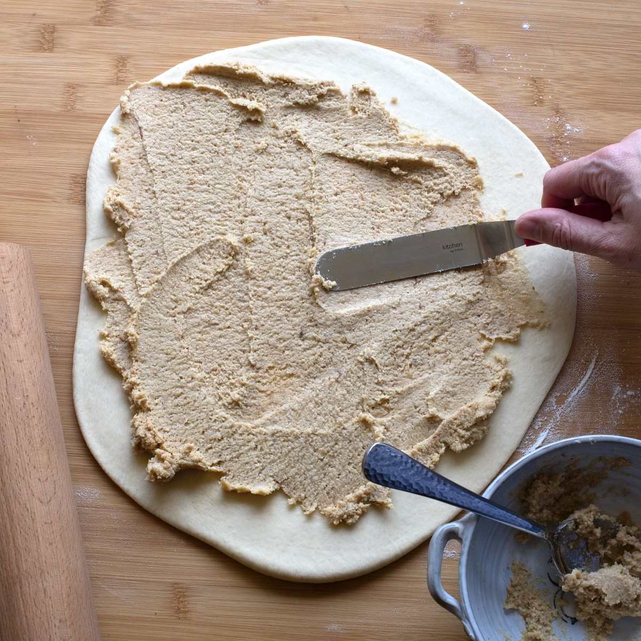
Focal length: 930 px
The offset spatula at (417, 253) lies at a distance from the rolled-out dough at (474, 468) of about 5.8 inches.
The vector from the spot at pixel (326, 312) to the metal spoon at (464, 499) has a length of 6.1 inches.
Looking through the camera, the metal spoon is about 21.4 inches away.
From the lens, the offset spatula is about 24.6 inches away.
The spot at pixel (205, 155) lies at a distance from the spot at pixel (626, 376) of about 12.9 inches.
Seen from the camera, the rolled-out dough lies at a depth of 24.1 inches.
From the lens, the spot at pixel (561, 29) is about 26.6 inches away.
